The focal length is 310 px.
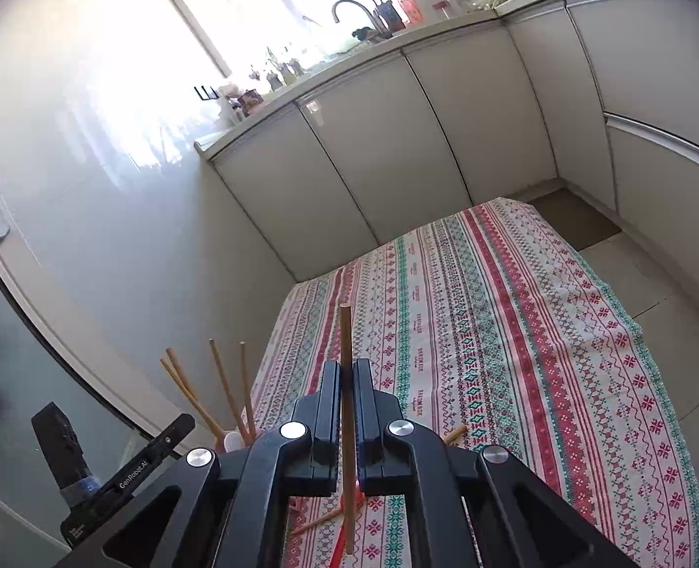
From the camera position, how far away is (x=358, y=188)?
107.5cm

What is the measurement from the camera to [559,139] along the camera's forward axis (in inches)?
31.70

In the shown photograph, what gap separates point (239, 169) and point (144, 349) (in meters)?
0.760

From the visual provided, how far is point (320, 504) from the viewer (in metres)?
0.291

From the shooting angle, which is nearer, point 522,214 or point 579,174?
point 522,214

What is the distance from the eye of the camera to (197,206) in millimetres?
898

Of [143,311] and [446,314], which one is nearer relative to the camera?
[446,314]

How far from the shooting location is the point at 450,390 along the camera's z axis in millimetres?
336

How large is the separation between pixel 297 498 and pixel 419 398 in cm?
19.9

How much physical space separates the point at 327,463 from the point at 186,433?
0.796ft

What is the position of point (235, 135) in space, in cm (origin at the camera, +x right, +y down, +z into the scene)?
(-41.3, -54.2, 95.9)

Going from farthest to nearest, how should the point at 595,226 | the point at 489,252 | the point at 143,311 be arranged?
the point at 595,226 > the point at 143,311 > the point at 489,252

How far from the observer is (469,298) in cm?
44.1

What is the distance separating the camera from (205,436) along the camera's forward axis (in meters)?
0.492

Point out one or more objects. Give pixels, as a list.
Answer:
- single chopstick (347,354)

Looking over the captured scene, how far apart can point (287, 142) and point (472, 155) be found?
2.164ft

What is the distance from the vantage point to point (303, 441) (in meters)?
0.075

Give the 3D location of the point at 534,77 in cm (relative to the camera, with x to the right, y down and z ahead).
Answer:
(63.7, -71.6, 72.2)
